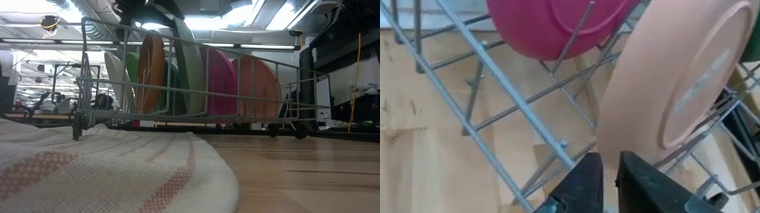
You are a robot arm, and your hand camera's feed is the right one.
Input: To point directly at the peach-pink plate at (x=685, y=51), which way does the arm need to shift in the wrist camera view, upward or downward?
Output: up
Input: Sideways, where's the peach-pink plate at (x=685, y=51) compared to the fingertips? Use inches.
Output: right 2.0 inches
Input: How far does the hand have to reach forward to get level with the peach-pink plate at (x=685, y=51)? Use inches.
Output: about 4.0 inches
